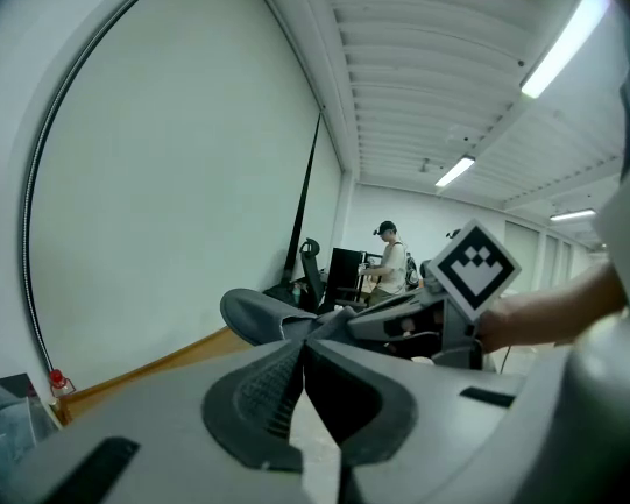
**How far is the slipper seen at <264, 317> from me, looking through this camera? Answer in a sentence.**
The distance between the lens and the slipper seen at <264, 317> is 23.6 centimetres.

**Looking at this photo, what's the depth of point <239, 164>? Answer in a sentence.**
Point <239, 164> sits 80.7 centimetres from the camera.

**How far back from the lens is point <313, 261>? Answer in a sentence.**
Seen from the camera, point <313, 261> lies at a depth of 174.0 centimetres.

**Between point <328, 154> and point <181, 228>, which is nearer the lens? Answer in a sentence.**
Looking at point <181, 228> and point <328, 154>, what sits nearer the lens is point <181, 228>.

**Check whether the distance from the camera to point <326, 327> exceeds 14 centimetres.**
Yes.

